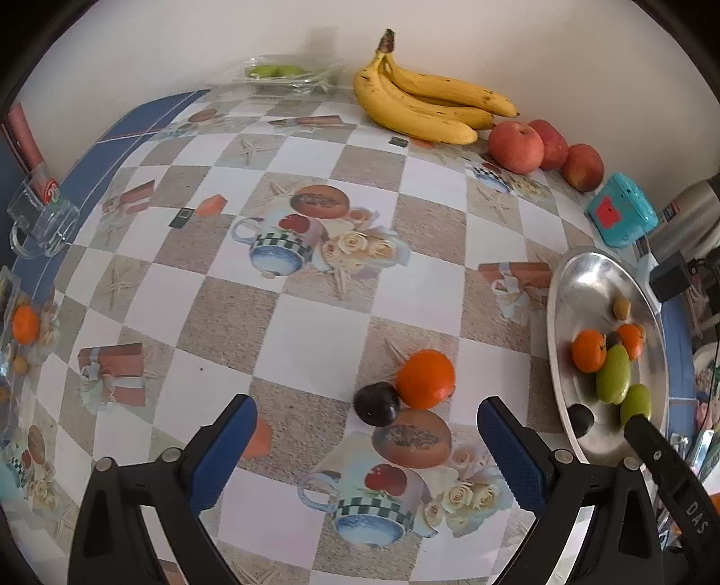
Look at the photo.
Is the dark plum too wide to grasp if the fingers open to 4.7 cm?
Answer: No.
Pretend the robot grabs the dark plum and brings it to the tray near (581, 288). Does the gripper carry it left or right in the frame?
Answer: Right.
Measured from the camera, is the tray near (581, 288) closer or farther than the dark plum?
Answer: Farther.
